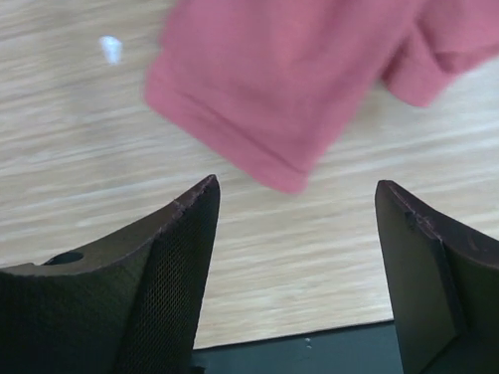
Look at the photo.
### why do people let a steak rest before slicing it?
resting helps the meat hold on to more of its juices when you cut it.

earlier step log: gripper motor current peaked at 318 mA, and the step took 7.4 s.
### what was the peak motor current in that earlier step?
the gripper motor current peaked at 318 mA.

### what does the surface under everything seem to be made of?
it looks like light wood, or something with a wood-grain finish.

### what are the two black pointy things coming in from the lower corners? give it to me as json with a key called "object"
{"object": "gripper fingers"}

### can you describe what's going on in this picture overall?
a pinkish piece of fabric is lying on a light wood-look surface, running out of the top of the frame. two dark gripper fingers reach in from the bottom corners, open and not holding anything. there's also a small pale spot near the upper left and a dark strip along the bottom edge.

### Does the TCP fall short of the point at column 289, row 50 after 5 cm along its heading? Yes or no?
Yes.

